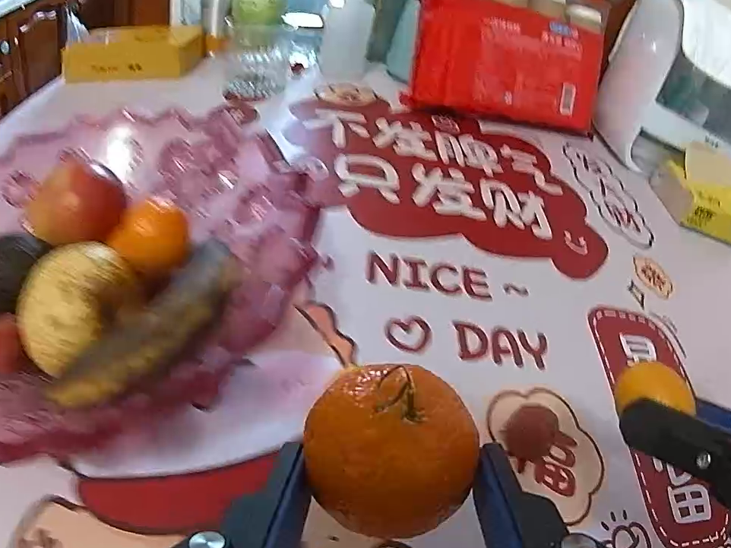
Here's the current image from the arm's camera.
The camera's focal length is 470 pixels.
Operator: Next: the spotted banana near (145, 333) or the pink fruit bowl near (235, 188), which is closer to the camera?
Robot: spotted banana
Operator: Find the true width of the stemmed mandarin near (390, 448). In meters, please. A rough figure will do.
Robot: 0.04
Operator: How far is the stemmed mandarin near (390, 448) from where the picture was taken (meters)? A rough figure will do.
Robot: 0.10
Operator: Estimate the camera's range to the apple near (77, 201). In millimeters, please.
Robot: 228
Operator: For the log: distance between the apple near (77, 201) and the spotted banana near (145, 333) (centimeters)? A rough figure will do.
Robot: 12
